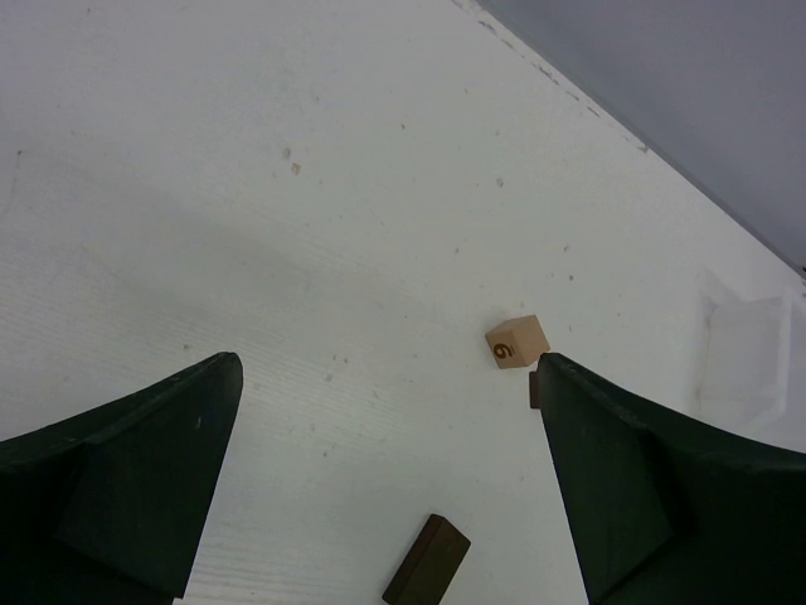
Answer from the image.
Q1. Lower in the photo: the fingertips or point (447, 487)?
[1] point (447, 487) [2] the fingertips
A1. 1

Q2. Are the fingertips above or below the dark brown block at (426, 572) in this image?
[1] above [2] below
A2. 1

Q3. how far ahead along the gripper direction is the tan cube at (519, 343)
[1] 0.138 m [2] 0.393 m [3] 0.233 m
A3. 1

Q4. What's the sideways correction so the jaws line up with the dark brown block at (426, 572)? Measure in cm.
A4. 1.8 cm right

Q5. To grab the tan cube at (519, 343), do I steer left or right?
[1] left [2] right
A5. 2

